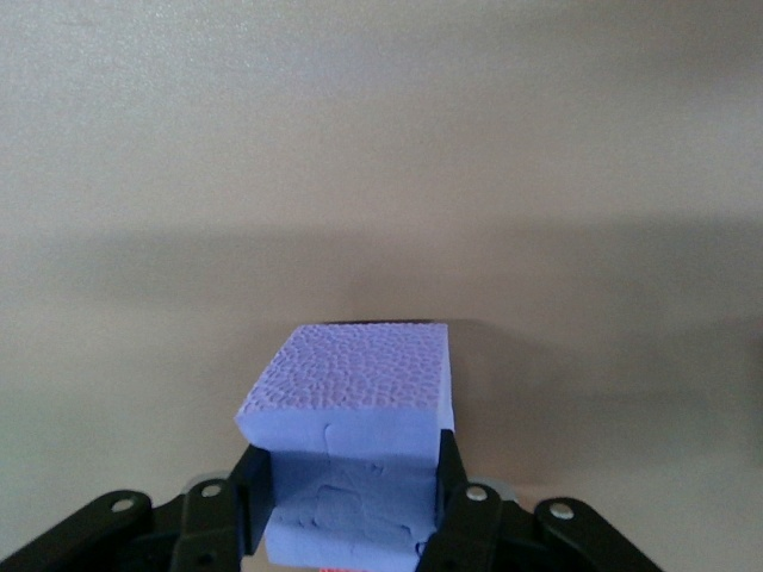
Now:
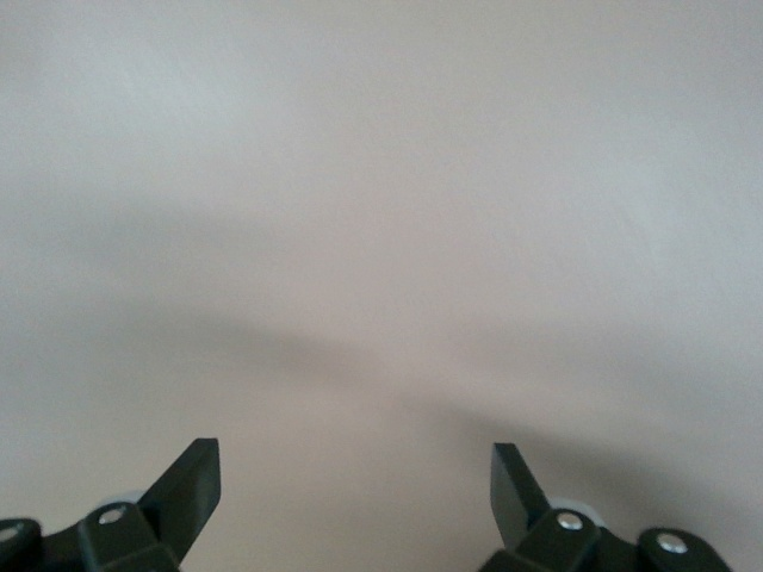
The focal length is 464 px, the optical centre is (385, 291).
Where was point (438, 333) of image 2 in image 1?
out of view
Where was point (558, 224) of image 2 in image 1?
out of view
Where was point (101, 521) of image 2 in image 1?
on the gripper
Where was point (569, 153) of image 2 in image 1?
out of view
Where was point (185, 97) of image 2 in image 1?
out of view
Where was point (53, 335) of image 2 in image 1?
out of view
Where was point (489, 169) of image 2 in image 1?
out of view
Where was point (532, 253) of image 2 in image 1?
out of view
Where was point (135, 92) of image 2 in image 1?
out of view
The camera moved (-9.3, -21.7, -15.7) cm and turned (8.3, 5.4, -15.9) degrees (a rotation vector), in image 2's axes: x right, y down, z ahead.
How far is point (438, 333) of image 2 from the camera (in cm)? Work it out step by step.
In image 1: out of view, so can't triangulate
Estimated depth ~ 30.7 cm
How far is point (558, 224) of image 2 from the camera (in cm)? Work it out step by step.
In image 1: out of view, so can't triangulate
Estimated depth ~ 29.1 cm
